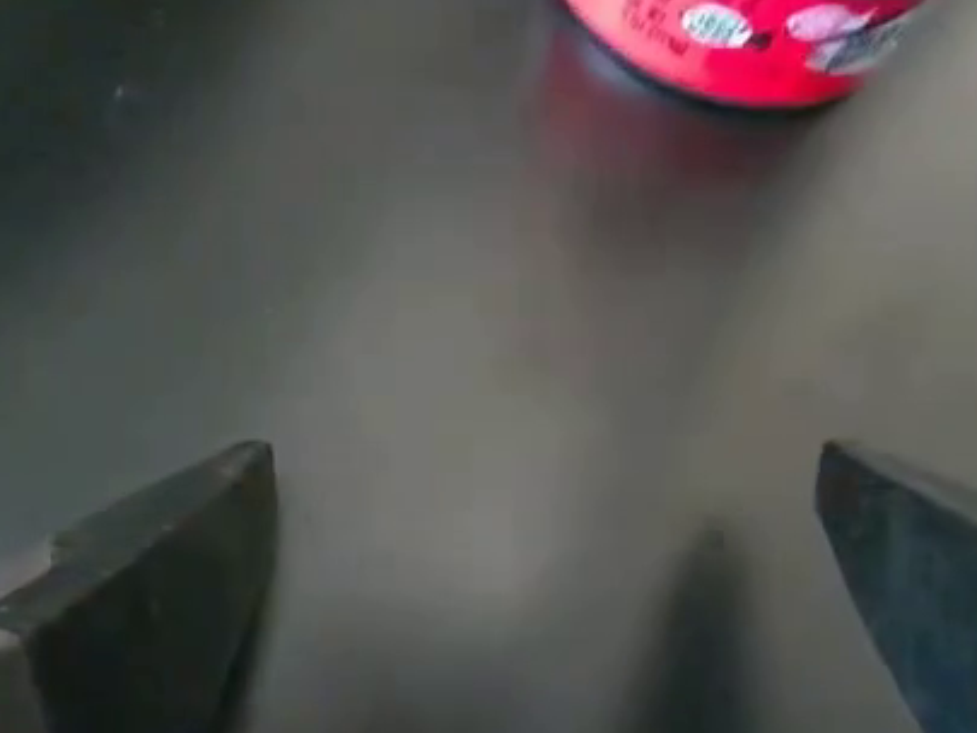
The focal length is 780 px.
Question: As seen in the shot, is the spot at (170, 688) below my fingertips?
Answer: yes

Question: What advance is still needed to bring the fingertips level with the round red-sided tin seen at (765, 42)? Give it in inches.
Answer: 2.5

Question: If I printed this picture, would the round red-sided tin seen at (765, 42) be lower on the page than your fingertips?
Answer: no

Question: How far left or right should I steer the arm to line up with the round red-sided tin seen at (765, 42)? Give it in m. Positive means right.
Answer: 0.045

